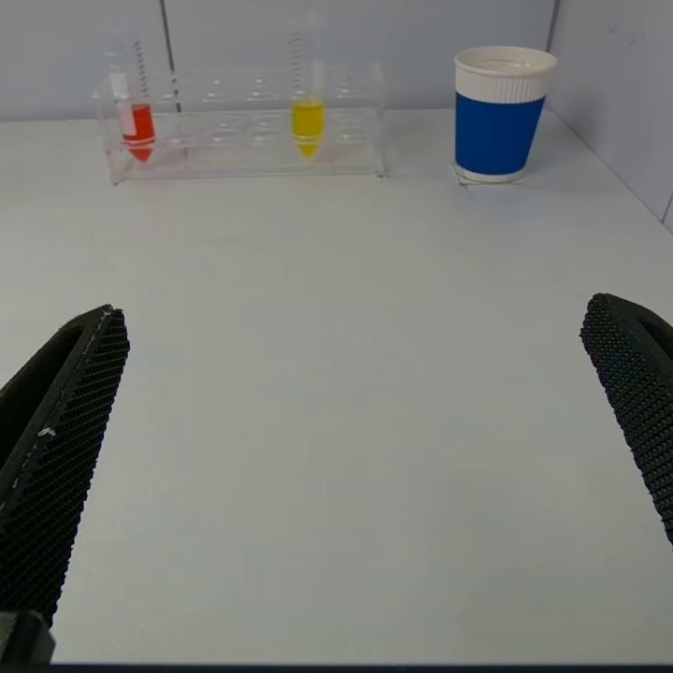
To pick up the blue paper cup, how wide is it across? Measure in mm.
63 mm
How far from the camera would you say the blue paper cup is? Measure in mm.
439 mm
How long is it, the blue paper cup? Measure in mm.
108 mm
